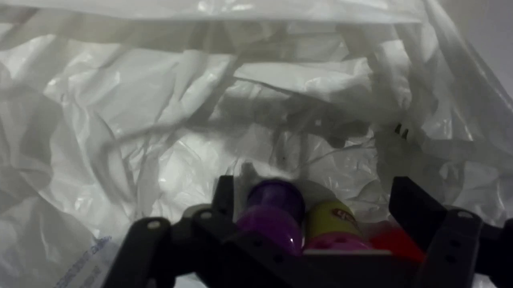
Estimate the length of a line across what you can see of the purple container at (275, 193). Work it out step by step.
Real size ≈ 4.2 cm
Edge pixels: (251, 189), (304, 207)
Size in pixels = √((304 − 251)² + (207 − 189)²) = 56 px
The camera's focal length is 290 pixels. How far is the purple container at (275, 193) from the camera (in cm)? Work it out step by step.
Depth = focal length × real size / size in pixels = 290 × 4.2 / 56 = 21.8 cm
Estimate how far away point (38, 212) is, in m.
0.170
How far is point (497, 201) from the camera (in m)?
0.145
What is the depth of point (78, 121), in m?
0.177
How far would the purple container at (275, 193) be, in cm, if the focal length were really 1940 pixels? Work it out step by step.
Depth = focal length × real size / size in pixels = 1940 × 4.2 / 56 = 145.5 cm
